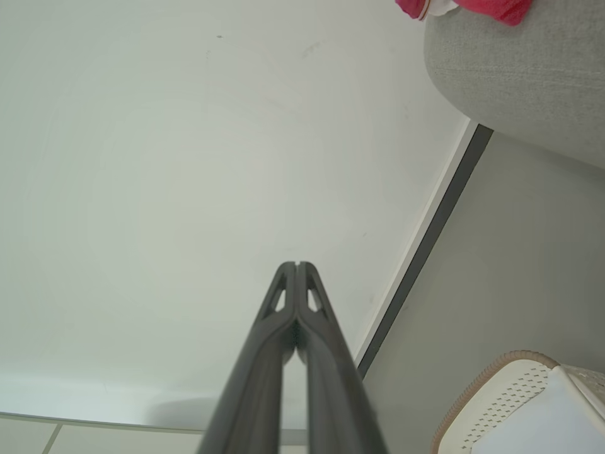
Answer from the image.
> What's the camera-distance offset of pixel 388,361 beyond pixel 393,239? In inches, please.
My estimate is 4.8 in.
> What is the Euclidean distance between pixel 329,91 and pixel 69,253? In inches, please.
Straight line: 27.8 in.
> How much more distant from the viewpoint is pixel 48,263 than pixel 471,109? In inches, please.
Roughly 15.0 in.
> I want to know how far pixel 329,91 is from the camera. In inches, please.
Estimated at 24.4 in.
> pixel 69,253 further than 22 in from cam
Write 1 for yes and 0 for no.
1
> Range to pixel 29,98? In inches, please.
I'd say 22.4 in.
> Pixel 48,263 from pixel 29,98, distance? In inches, please.
Somewhere around 15.2 in.
